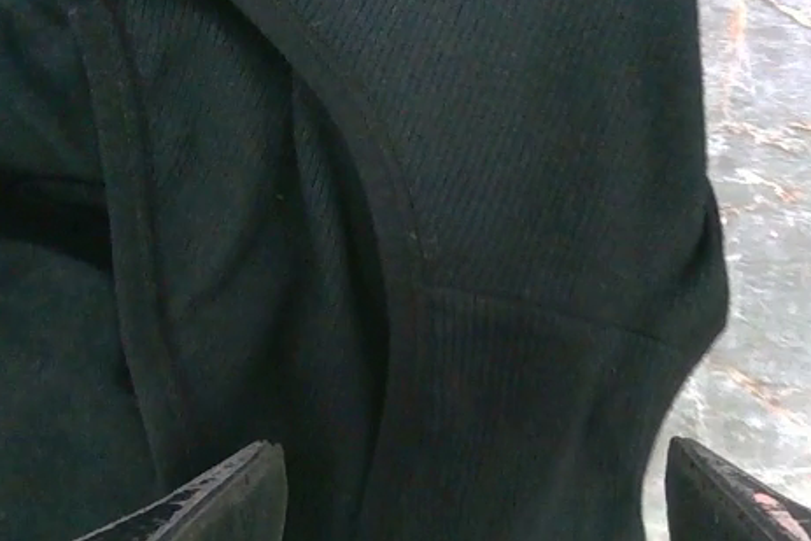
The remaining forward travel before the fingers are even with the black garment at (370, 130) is 0.05 m.
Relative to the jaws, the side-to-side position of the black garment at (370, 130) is 0.02 m to the left.
